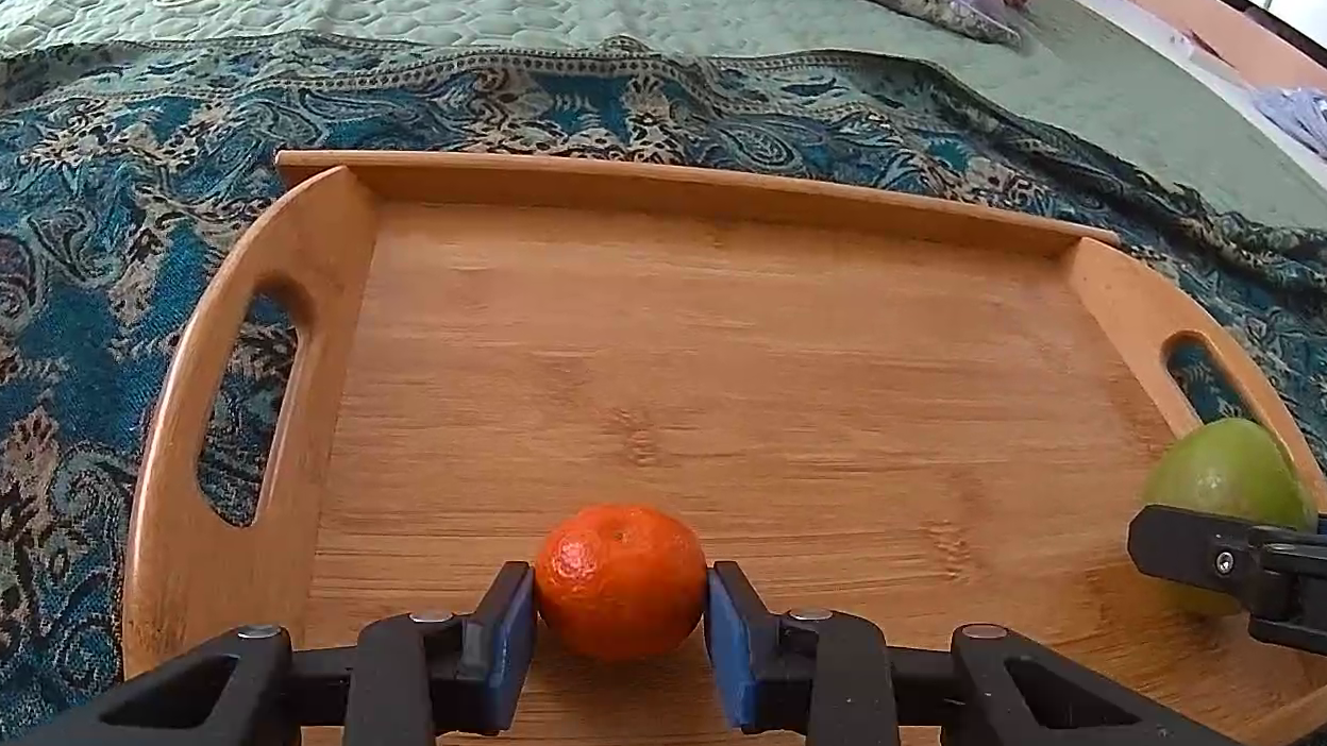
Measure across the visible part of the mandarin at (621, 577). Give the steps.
Actual size ≈ 3.1 cm
Opposite edges: (621, 504), (621, 663)
Apparent size = 663 − 504 = 159 px
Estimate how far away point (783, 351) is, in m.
0.25
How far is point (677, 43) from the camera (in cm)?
49.3
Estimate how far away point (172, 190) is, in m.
0.28
